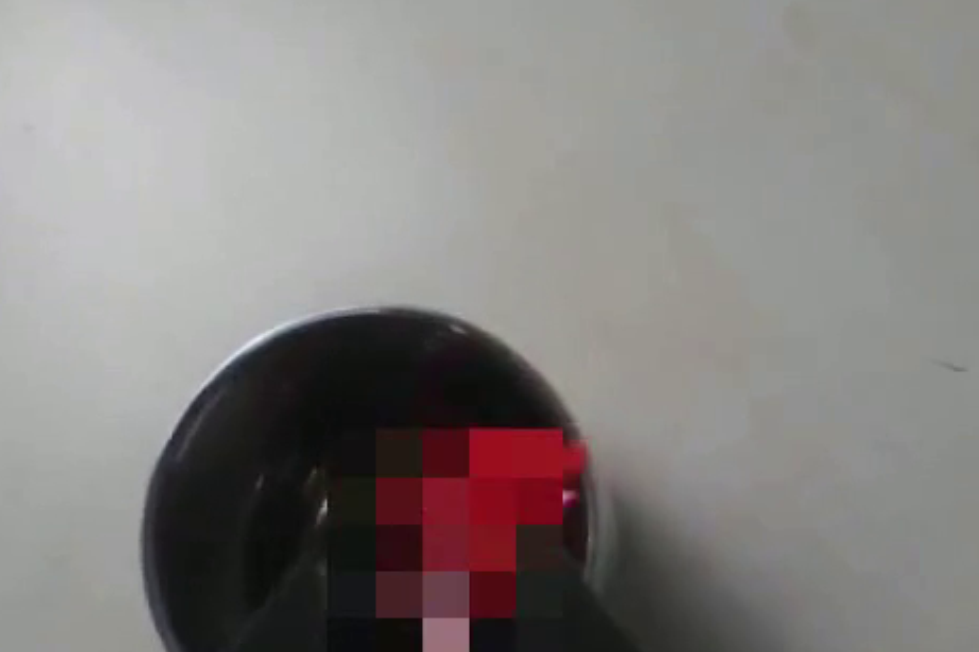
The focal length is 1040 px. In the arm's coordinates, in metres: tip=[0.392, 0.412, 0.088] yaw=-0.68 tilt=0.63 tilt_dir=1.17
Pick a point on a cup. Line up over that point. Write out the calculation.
Cup: pixel (196, 502)
Where the gripper would land: (524, 603)
Error right in the picture ≈ -0.045 m
Error up in the picture ≈ 0.015 m
Picture right, in the arm's axes = (cos(yaw), sin(yaw)) = (cos(-0.68), sin(-0.68)) = (0.778, -0.629)
Picture up, in the arm's axes = (-sin(yaw), cos(yaw)) = (0.629, 0.778)
Move = error right × picture right + error up × picture up = -0.045 × (0.778, -0.629) + 0.015 × (0.629, 0.778) = (-0.026, 0.040) m
Target = tip + move = (0.392, 0.412) + (-0.026, 0.040) = (0.366, 0.452) m
Length of the move = √((-0.026)² + 0.040²) = 0.048 m
Lined up already (within 0.02 m)? 0.048 ≥ 0.02, so no
